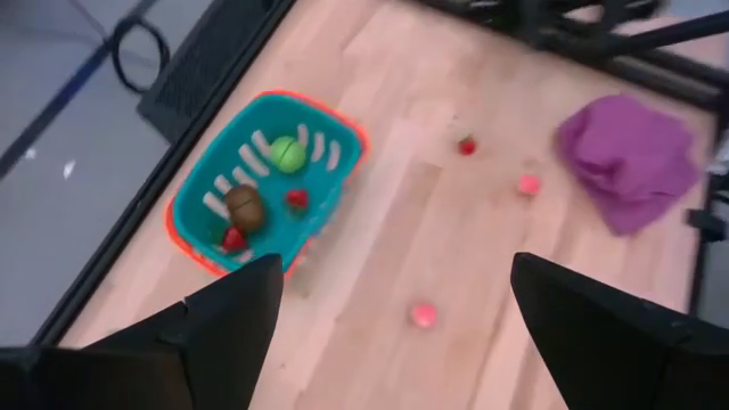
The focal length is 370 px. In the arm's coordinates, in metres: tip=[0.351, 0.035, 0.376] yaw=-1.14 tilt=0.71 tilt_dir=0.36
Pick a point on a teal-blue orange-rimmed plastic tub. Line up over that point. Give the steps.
Teal-blue orange-rimmed plastic tub: at (281, 113)
Where the gripper would land: (356, 331)
Offset right in the image ≈ -0.105 m
Offset up in the image ≈ 0.269 m
Image right, in the arm's axes = (cos(yaw), sin(yaw)) = (cos(-1.14), sin(-1.14)) = (0.418, -0.909)
Image up, in the arm's axes = (-sin(yaw), cos(yaw)) = (0.909, 0.418)
Move = offset right * image right + offset up * image up = -0.105 * (0.418, -0.909) + 0.269 * (0.909, 0.418) = (0.201, 0.208) m
New position = tip + move = (0.351, 0.035) + (0.201, 0.208) = (0.552, 0.243) m
Distance to move = sqrt(0.201^2 + 0.208^2) = 0.289 m
Lined up before the move (within 0.02 m)? 0.289 >= 0.02, so no
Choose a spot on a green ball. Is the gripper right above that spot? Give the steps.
Green ball: at (287, 157)
Where the gripper would land: (356, 331)
Offset right in the image ≈ -0.098 m
Offset up in the image ≈ 0.220 m
Image right, in the arm's axes = (cos(yaw), sin(yaw)) = (cos(-1.14), sin(-1.14)) = (0.418, -0.909)
Image up, in the arm's axes = (-sin(yaw), cos(yaw)) = (0.909, 0.418)
Move = offset right * image right + offset up * image up = -0.098 * (0.418, -0.909) + 0.220 * (0.909, 0.418) = (0.159, 0.181) m
New position = tip + move = (0.351, 0.035) + (0.159, 0.181) = (0.510, 0.216) m
Distance to move = sqrt(0.159^2 + 0.181^2) = 0.241 m
Lined up (within 0.02 m)? 0.241 >= 0.02, so no
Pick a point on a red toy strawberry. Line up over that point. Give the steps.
Red toy strawberry: at (234, 244)
Where the gripper would land: (356, 331)
Offset right in the image ≈ -0.160 m
Offset up in the image ≈ 0.104 m
Image right, in the arm's axes = (cos(yaw), sin(yaw)) = (cos(-1.14), sin(-1.14)) = (0.418, -0.909)
Image up, in the arm's axes = (-sin(yaw), cos(yaw)) = (0.909, 0.418)
Move = offset right * image right + offset up * image up = -0.160 * (0.418, -0.909) + 0.104 * (0.909, 0.418) = (0.028, 0.189) m
New position = tip + move = (0.351, 0.035) + (0.028, 0.189) = (0.379, 0.224) m
Distance to move = sqrt(0.028^2 + 0.189^2) = 0.191 m
Lined up before the move (within 0.02 m)? 0.191 >= 0.02, so no
